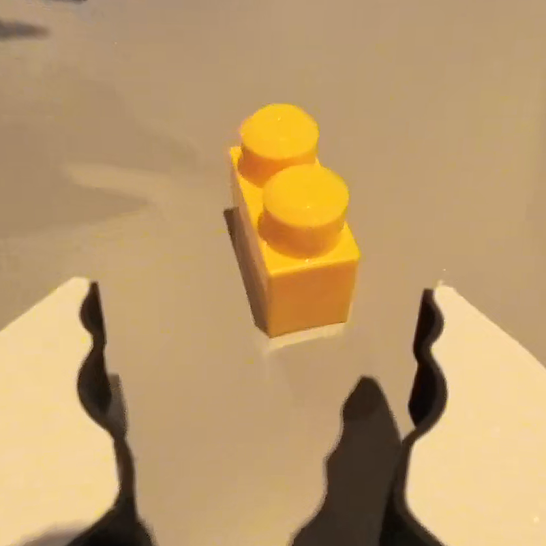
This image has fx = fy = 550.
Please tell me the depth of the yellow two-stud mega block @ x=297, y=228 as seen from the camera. It's 16.7 cm away.
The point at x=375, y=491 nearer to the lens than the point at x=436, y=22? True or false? true
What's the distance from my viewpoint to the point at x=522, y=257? The point at x=522, y=257 sits about 23.0 cm away.
